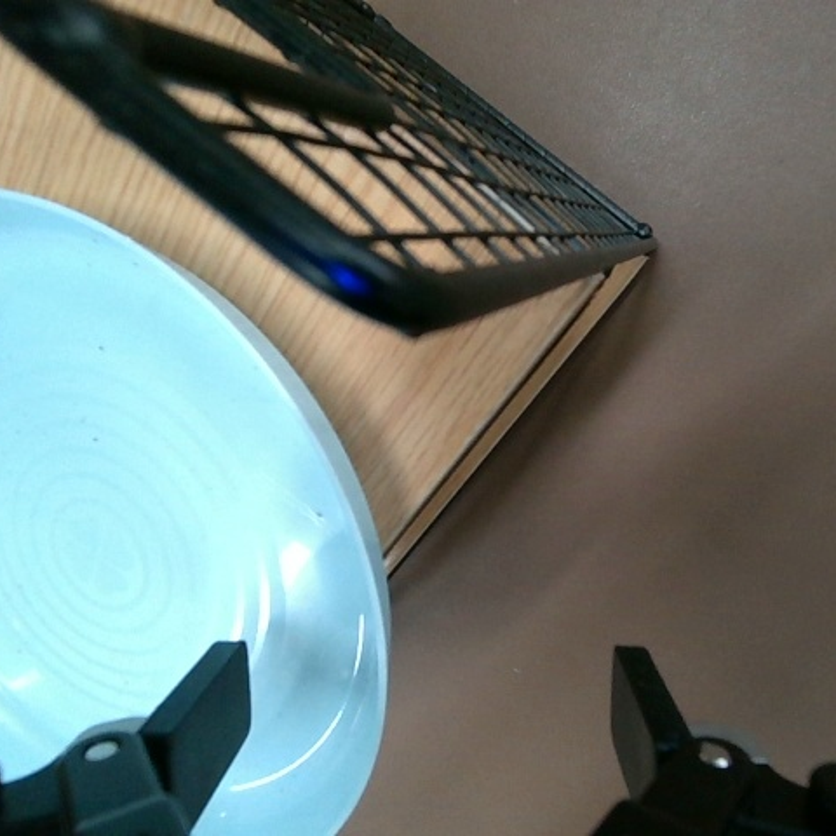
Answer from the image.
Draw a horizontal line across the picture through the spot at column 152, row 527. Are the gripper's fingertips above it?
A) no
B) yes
A)

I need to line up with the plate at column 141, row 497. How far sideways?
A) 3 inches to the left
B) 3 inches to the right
A)

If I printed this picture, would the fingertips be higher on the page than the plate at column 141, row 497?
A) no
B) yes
A)

